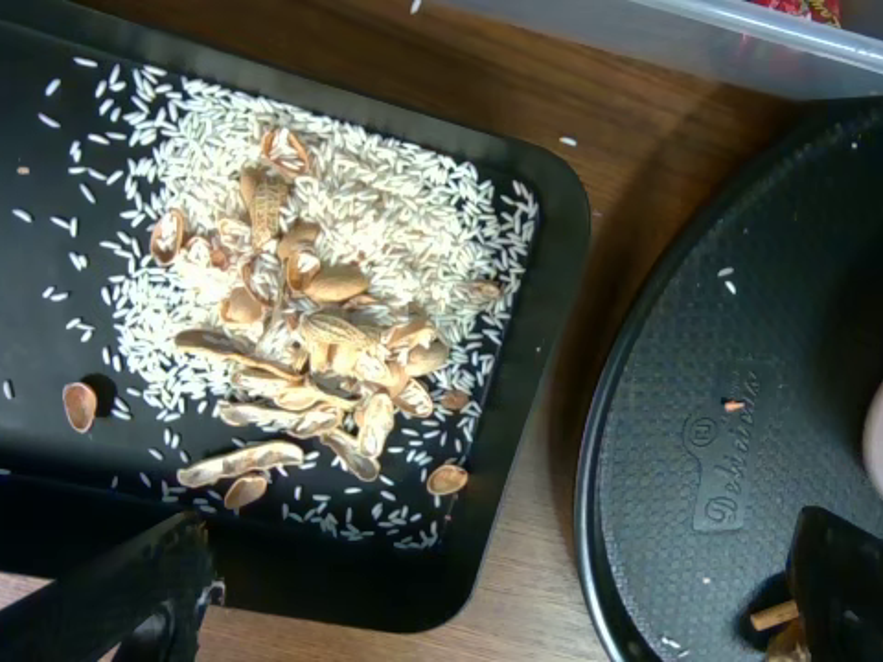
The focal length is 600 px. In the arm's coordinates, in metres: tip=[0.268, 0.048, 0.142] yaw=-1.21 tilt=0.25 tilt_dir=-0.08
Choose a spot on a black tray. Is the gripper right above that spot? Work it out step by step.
Black tray: pixel (32, 521)
Spot straight below the gripper: (462, 332)
Error right in the image ~ -0.164 m
Error up in the image ~ -0.069 m
Image right, in the arm's axes = (cos(yaw), sin(yaw)) = (cos(-1.21), sin(-1.21)) = (0.353, -0.936)
Image up, in the arm's axes = (-sin(yaw), cos(yaw)) = (0.936, 0.353)
Move = error right * image right + error up * image up = -0.164 * (0.353, -0.936) + (-0.069) * (0.936, 0.353) = (-0.122, 0.129) m
New position = tip + move = (0.268, 0.048) + (-0.122, 0.129) = (0.146, 0.177) m
Distance to move = sqrt((-0.122)**2 + 0.129**2) = 0.178 m
Lined up (within 0.02 m)? 0.178 >= 0.02, so no
